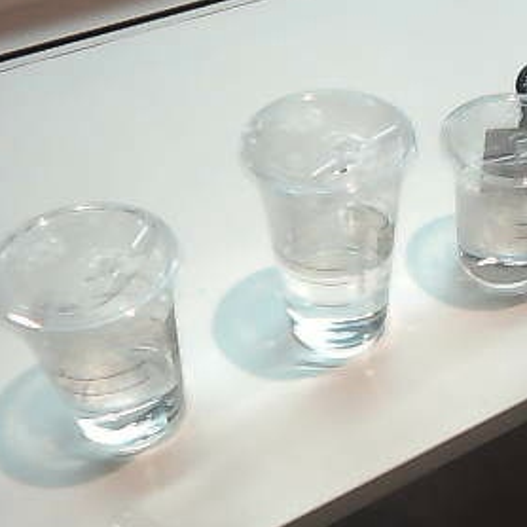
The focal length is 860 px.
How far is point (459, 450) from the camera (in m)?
0.520
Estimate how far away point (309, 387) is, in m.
0.539
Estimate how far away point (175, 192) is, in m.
0.675
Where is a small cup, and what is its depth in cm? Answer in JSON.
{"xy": [78, 279], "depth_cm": 43.1}
